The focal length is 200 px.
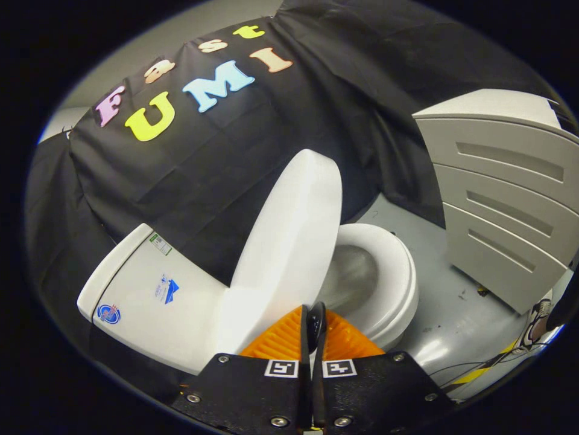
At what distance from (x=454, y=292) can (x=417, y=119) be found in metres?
0.55

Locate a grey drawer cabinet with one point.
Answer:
(514, 194)

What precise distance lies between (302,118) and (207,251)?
0.94 metres

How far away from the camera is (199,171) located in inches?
35.48

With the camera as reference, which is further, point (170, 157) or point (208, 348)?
point (170, 157)

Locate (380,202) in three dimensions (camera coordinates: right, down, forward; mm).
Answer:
(499, -102, 1004)

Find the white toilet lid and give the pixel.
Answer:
[291,241]

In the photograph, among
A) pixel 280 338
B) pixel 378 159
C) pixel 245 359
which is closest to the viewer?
pixel 245 359

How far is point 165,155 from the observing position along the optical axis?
849mm

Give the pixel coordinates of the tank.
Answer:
(147,296)

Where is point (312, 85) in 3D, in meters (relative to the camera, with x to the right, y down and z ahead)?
(0.094, -0.868, 0.886)

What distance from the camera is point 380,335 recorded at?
0.19 metres

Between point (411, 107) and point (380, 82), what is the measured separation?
0.678ft

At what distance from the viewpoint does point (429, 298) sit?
43.2 cm

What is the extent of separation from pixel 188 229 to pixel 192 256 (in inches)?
6.63

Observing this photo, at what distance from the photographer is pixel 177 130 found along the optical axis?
83.3cm

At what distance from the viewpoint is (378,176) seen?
1.06 metres

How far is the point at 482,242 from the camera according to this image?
27.4 cm

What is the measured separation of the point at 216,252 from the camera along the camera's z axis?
3.281 ft

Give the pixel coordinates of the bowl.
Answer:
[351, 275]

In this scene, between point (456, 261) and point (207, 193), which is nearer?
point (456, 261)

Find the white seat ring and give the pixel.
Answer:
(397, 278)
